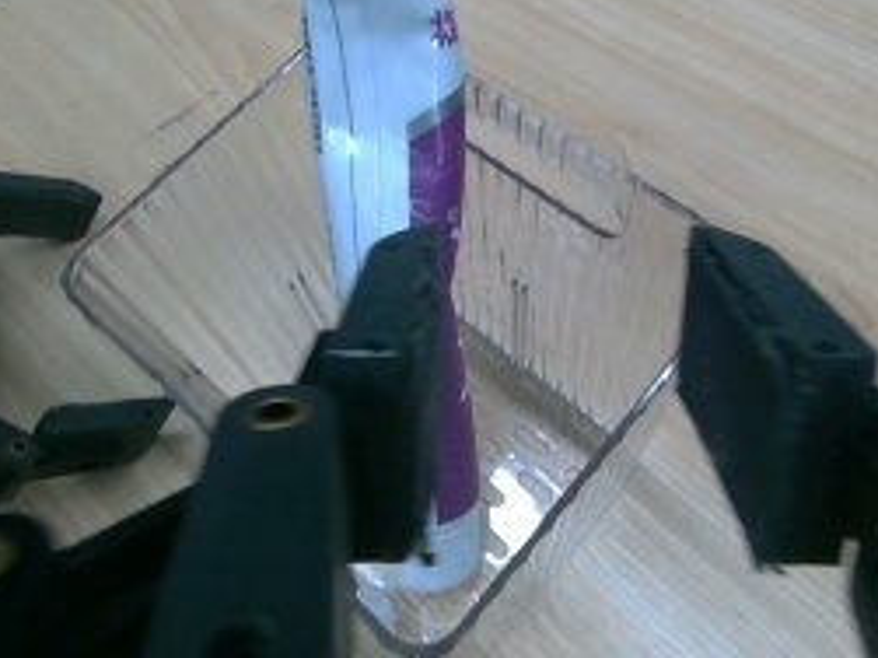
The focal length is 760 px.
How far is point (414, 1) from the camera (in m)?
0.152
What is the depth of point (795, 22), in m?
0.335
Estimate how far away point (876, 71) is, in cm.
31.7
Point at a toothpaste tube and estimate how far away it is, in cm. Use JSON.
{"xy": [379, 8], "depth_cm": 15.4}
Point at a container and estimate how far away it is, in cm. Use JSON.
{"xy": [197, 281], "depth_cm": 18.3}
